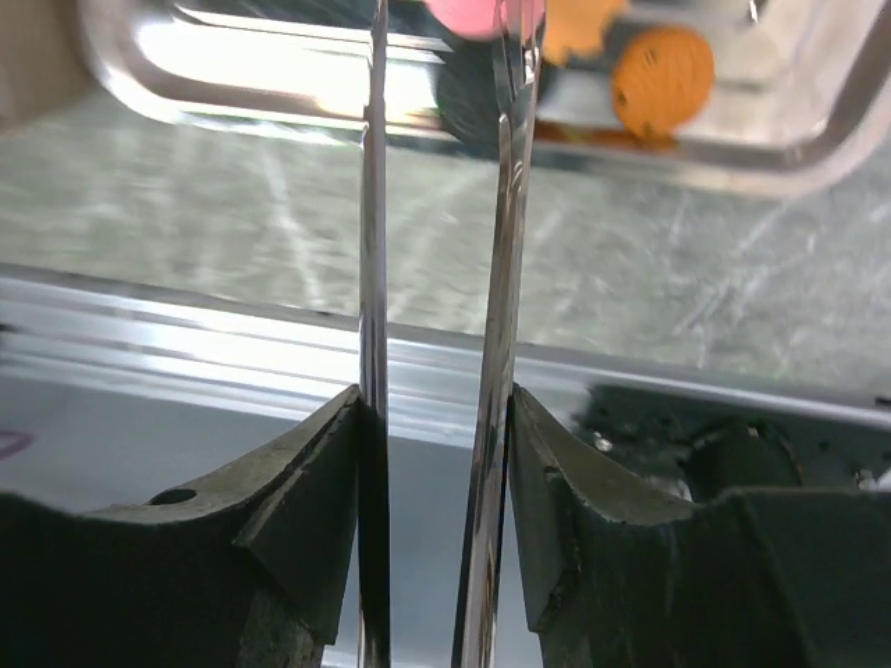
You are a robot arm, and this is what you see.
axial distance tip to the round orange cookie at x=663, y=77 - 14.4 cm
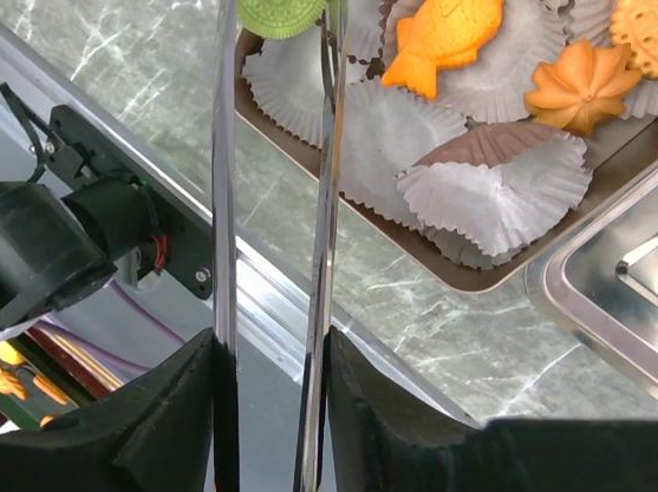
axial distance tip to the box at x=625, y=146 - 11.5 cm
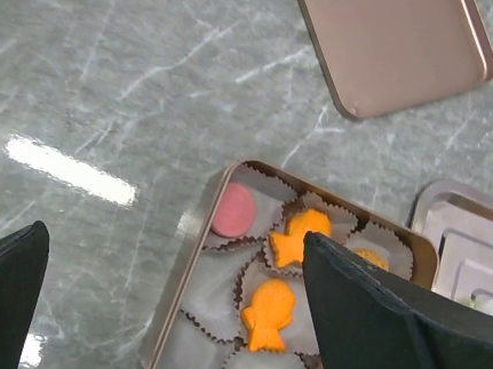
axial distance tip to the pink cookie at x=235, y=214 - 12.9 cm
